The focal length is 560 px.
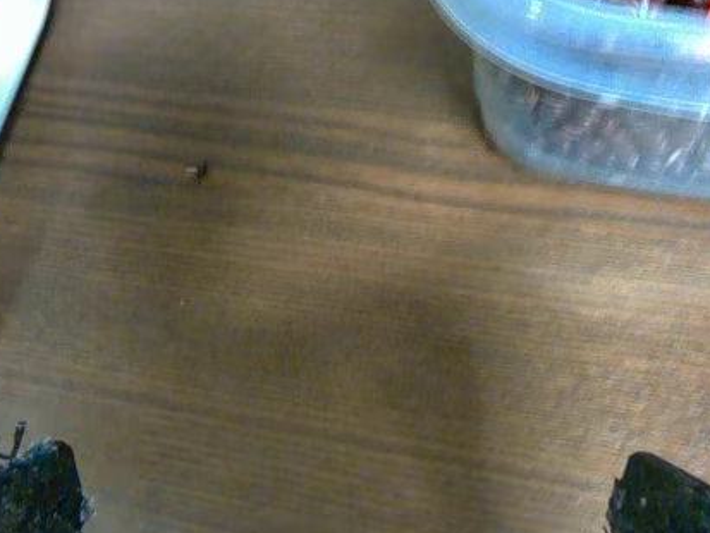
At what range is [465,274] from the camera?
159 millimetres

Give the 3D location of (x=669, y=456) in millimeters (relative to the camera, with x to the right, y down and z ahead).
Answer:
(77, 47, 136)

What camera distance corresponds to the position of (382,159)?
17.6 cm

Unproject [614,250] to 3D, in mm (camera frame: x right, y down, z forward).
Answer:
(73, -5, 157)

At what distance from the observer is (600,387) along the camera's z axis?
0.471ft

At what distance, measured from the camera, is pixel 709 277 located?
0.151 m

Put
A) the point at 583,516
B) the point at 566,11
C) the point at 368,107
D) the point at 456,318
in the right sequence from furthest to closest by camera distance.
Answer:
the point at 368,107 > the point at 456,318 > the point at 583,516 > the point at 566,11

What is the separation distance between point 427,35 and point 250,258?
0.099 m

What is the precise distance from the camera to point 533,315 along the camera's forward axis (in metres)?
0.153

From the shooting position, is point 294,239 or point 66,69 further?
point 66,69

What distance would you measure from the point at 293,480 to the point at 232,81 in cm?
13.3

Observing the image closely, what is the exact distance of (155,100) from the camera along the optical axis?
0.196 m

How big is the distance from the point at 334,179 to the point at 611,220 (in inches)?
3.26

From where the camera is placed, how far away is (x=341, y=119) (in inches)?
7.24

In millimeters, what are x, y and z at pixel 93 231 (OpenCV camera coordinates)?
(-84, -11, 179)

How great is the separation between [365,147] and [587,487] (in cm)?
11.5

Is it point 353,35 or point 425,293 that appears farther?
point 353,35

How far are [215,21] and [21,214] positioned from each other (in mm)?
97

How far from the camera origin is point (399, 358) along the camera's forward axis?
6.00 inches

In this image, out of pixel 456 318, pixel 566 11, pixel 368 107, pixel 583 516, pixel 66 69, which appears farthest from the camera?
pixel 66 69

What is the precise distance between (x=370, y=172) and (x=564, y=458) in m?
0.098

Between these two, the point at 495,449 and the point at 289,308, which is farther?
the point at 289,308

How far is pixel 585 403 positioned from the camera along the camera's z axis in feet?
0.468
